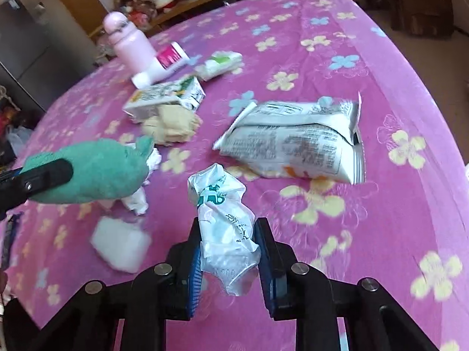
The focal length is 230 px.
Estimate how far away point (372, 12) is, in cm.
104.3
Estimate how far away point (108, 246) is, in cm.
18.8
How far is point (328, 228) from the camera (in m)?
0.150
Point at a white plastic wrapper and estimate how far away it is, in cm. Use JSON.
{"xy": [230, 254], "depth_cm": 9.1}
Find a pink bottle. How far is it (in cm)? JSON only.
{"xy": [133, 47], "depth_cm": 36.8}
